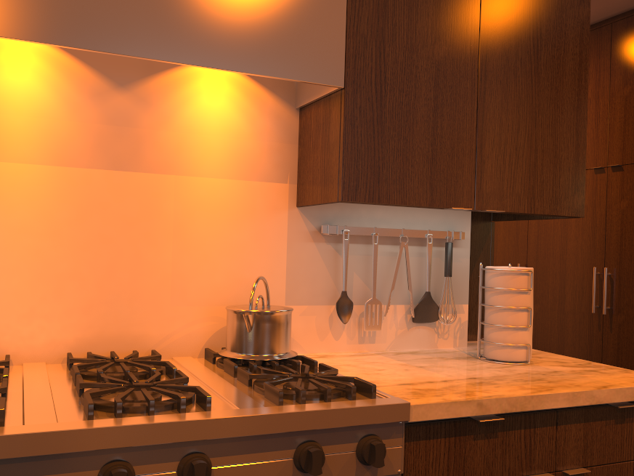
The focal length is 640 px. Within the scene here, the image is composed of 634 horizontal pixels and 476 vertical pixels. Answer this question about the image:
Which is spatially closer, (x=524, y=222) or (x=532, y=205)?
(x=532, y=205)

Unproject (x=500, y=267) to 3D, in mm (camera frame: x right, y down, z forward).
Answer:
(558, 91, 1970)

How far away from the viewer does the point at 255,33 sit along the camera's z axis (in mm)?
1624

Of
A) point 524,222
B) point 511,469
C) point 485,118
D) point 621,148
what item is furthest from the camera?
point 524,222

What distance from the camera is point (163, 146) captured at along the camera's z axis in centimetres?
183

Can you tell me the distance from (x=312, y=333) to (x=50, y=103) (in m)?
1.01

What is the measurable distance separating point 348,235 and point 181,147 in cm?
58

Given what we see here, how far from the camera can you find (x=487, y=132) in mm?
1934

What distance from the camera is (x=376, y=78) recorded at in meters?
1.77

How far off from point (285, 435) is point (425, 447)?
35 cm

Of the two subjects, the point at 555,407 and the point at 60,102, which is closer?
the point at 555,407

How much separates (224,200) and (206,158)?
0.44 feet

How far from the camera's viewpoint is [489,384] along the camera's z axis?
1.64m

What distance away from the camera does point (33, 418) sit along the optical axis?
1158 mm

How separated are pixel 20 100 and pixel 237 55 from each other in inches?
23.1

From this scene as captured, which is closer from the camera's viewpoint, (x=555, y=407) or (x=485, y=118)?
(x=555, y=407)

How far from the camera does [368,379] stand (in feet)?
5.38

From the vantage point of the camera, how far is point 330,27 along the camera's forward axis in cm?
171

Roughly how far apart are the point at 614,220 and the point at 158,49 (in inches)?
112

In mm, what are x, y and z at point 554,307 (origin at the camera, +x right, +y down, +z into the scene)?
(1423, 414, 3874)

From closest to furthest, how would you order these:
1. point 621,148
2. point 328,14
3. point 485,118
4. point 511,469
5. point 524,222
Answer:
point 511,469, point 328,14, point 485,118, point 621,148, point 524,222

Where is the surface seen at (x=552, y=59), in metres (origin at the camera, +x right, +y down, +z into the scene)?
(0.74, -0.56, 2.04)

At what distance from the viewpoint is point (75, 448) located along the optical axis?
1092 millimetres
